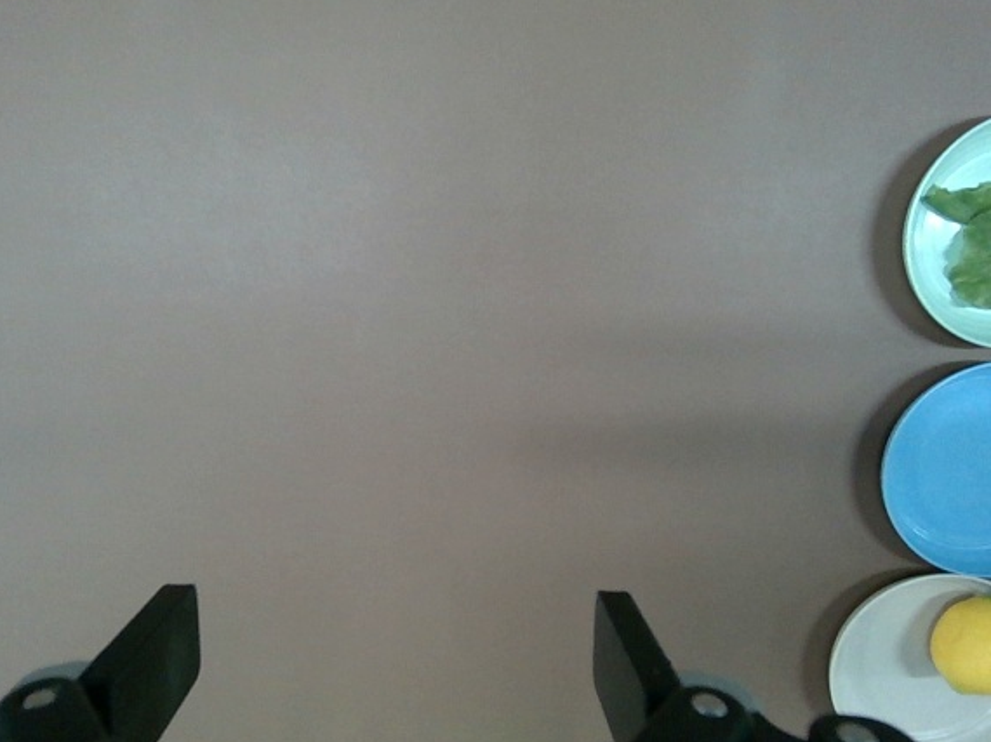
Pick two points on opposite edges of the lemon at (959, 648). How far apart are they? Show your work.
Real size ≈ 7.8 cm
Edges: (959, 602), (959, 692)
Apparent size = 692 - 602 = 90 px
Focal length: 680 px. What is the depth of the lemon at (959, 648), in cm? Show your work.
Distance from the camera = focal length × real size / apparent size = 680 × 7.8 / 90 = 58.9 cm
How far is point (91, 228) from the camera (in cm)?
60.4
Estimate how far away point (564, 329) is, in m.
0.605
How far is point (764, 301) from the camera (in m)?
0.596
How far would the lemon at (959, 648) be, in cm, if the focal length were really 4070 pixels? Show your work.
Distance from the camera = focal length × real size / apparent size = 4070 × 7.8 / 90 = 352.7 cm
